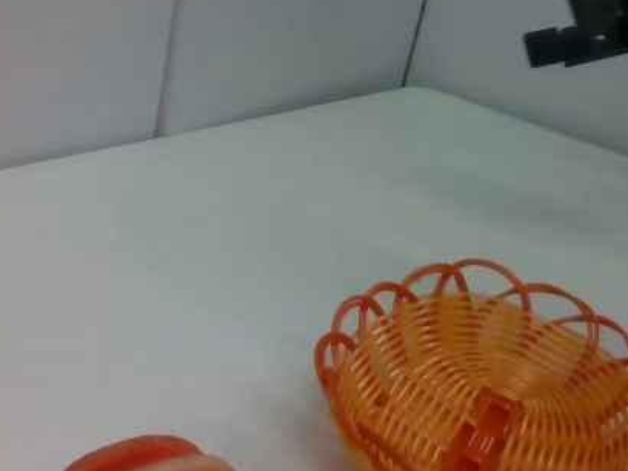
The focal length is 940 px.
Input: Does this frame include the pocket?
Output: No
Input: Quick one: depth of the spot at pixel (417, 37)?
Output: 35.8 inches
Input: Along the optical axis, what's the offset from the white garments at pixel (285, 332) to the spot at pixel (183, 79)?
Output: I can't find the white garments in this picture.
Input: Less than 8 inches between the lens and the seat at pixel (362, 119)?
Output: This photo doesn't show any seat.
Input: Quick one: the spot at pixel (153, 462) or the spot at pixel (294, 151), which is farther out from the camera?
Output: The spot at pixel (294, 151)
